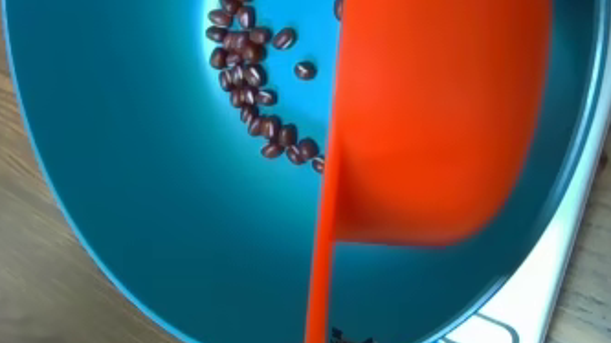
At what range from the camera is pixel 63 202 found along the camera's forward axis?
18.0cm

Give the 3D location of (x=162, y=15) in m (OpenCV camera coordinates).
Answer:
(-0.049, -0.054, 0.206)

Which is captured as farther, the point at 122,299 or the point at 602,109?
the point at 122,299

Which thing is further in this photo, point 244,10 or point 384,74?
point 244,10

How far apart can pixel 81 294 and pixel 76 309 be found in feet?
0.047

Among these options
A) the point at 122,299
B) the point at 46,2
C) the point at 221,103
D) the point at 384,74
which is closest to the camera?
the point at 384,74

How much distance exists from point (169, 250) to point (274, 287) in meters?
0.035

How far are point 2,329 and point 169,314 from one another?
33.4 cm

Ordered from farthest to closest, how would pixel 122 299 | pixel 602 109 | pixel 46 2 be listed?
pixel 122 299 → pixel 46 2 → pixel 602 109

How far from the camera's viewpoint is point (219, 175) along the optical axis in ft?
0.671

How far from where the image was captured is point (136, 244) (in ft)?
0.596

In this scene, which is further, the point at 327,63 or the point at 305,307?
the point at 327,63

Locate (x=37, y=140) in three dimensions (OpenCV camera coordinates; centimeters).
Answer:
(-8.1, -1.0, 18.2)

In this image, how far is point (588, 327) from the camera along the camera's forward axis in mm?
199

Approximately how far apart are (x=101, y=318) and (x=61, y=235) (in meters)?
0.056

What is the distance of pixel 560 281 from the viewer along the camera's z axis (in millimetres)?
184

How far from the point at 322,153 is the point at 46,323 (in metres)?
0.291

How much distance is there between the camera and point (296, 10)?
193mm

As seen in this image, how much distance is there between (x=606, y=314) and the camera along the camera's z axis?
19.5 centimetres

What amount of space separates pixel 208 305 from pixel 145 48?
9.2 centimetres

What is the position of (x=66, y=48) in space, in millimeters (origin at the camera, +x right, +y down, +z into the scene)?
(-75, -39, 189)

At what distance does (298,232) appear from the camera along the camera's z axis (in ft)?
0.628

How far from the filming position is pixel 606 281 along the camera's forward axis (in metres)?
0.193
